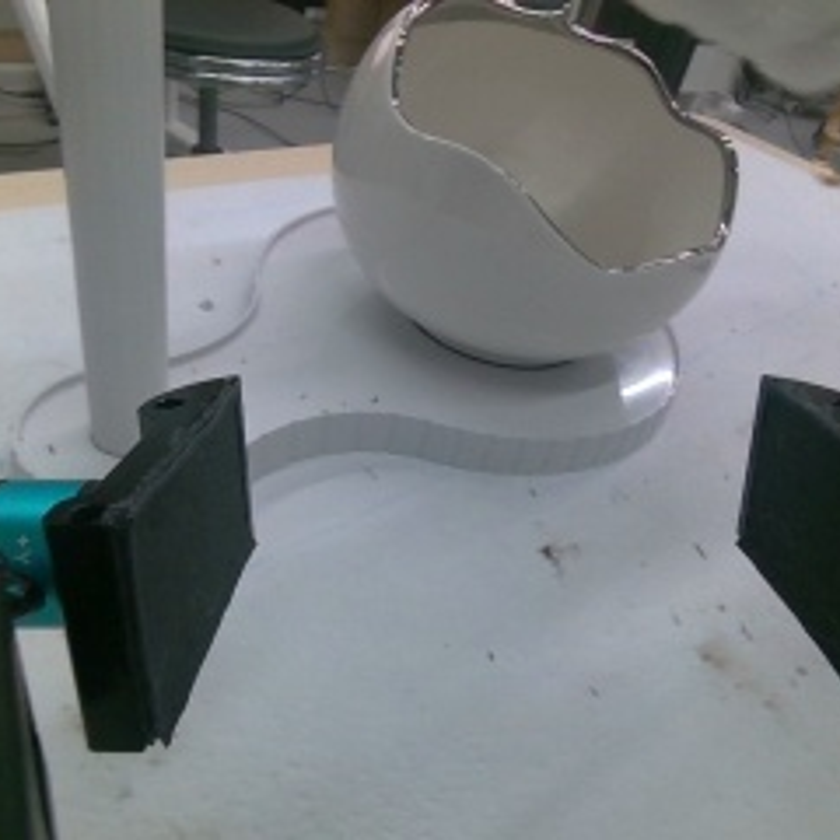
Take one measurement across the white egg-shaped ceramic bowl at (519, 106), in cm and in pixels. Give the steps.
Actual span: about 12.7 cm
Edge pixels: (346, 99), (706, 279)
Span in the image = sqrt((706 - 346)^2 + (279 - 99)^2) = 402 px
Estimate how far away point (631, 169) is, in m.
0.29
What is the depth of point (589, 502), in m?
0.24
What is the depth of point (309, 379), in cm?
24.3
